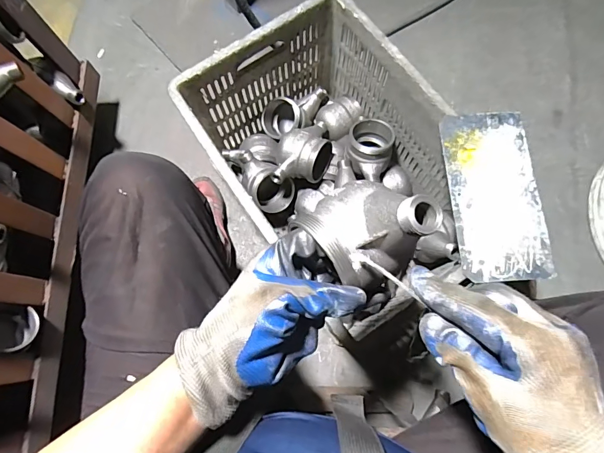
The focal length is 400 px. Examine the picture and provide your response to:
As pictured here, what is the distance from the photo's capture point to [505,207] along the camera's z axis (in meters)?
0.535

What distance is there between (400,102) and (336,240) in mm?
440

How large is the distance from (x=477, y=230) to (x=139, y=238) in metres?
0.411

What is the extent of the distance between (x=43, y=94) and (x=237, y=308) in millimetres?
567

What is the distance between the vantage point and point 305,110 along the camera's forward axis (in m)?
0.759

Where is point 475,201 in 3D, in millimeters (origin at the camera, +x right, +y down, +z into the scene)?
(232, -34, 532)

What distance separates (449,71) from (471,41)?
0.100 m

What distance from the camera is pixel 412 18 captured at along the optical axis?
89.8cm

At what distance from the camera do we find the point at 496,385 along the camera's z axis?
0.220 metres

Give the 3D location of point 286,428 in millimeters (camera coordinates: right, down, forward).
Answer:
(-12, 160, 317)

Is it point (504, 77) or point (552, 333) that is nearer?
point (552, 333)

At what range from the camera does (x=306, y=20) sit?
0.635m

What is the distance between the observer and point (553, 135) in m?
0.850

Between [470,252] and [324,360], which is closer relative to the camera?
[470,252]

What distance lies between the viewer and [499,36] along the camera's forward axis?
2.993 ft

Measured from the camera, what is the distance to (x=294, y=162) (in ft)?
2.224

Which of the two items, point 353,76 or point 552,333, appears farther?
point 353,76

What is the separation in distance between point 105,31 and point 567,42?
3.403 ft

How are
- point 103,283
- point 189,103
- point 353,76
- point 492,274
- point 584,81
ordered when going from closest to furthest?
point 103,283
point 492,274
point 189,103
point 353,76
point 584,81

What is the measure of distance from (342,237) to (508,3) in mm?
952

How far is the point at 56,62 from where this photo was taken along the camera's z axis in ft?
2.159

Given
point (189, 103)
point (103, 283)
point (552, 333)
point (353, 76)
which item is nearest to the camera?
point (552, 333)

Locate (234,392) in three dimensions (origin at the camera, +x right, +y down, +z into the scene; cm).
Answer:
(-4.7, 11.5, 27.5)
